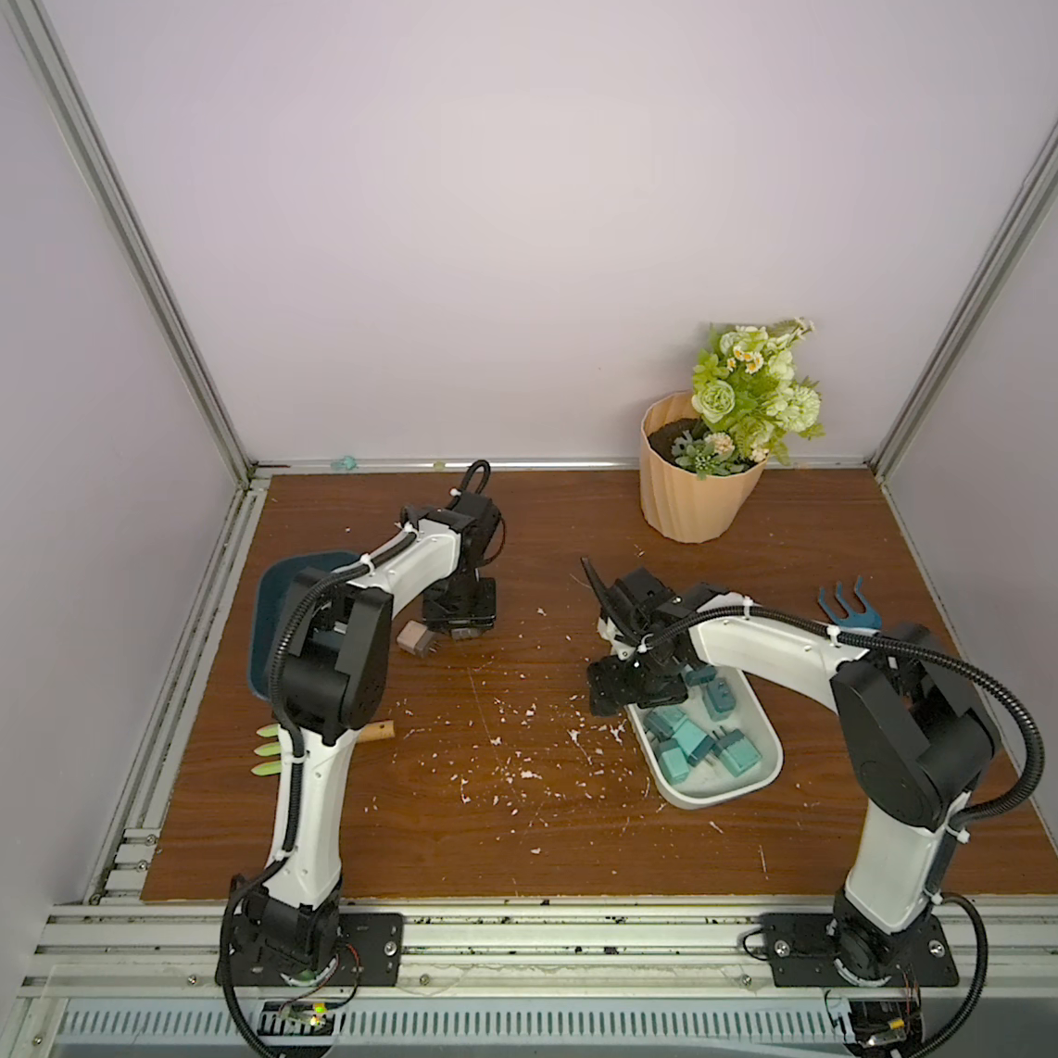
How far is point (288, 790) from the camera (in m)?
0.613
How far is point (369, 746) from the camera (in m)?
0.904
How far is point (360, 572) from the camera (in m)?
0.619
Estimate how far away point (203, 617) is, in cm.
108.2
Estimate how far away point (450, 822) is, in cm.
84.6
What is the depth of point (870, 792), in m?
0.524
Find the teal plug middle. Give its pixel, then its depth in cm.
(692, 742), 87.0 cm
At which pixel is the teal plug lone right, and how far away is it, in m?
(719, 699), 0.891 m
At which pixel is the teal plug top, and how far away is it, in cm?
(673, 763), 84.2 cm
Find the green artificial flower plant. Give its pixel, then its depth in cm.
(749, 392), 94.3 cm
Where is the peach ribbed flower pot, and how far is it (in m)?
(680, 503), 1.034 m
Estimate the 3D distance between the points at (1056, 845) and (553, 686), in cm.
67.5
